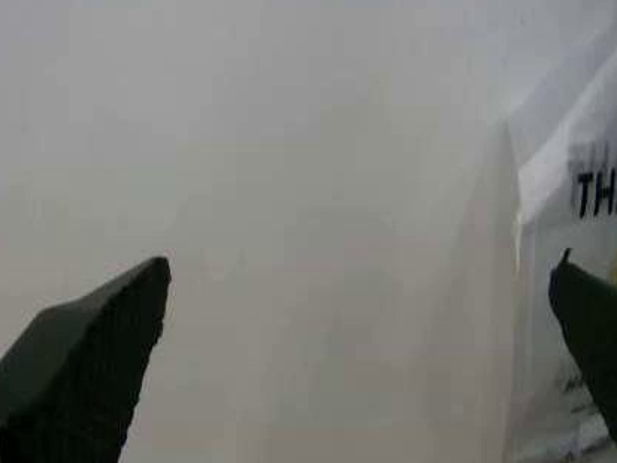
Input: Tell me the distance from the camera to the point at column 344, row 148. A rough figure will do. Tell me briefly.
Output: Looks like 476 mm.
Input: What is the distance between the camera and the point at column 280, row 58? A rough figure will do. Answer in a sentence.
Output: I'd estimate 464 mm.
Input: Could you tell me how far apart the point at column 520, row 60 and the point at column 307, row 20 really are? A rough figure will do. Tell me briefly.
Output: ~202 mm
